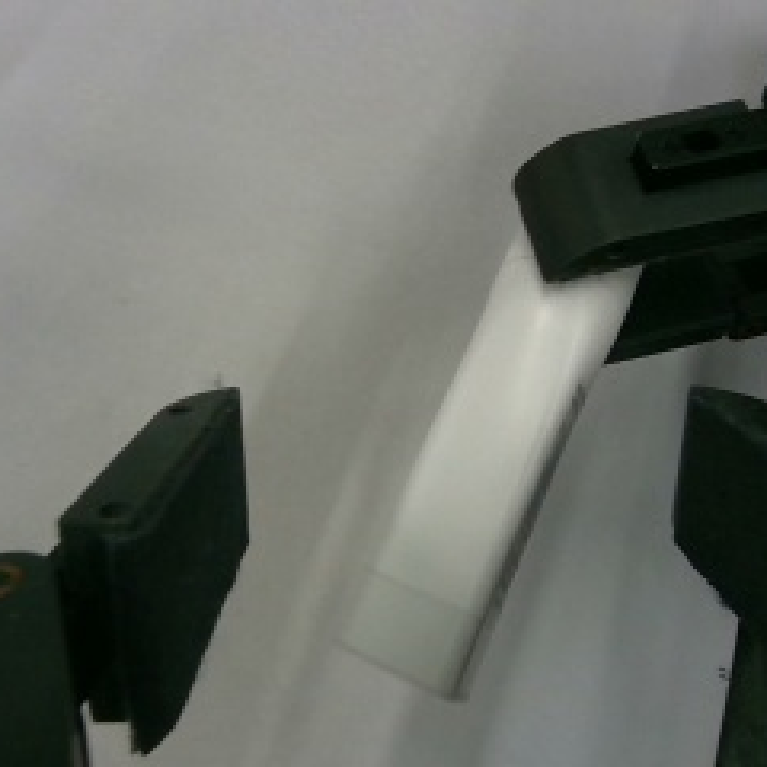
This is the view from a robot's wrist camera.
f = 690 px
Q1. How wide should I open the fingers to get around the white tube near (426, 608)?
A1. About 2.0 centimeters.

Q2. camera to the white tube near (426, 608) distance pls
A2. About 11.0 centimeters.

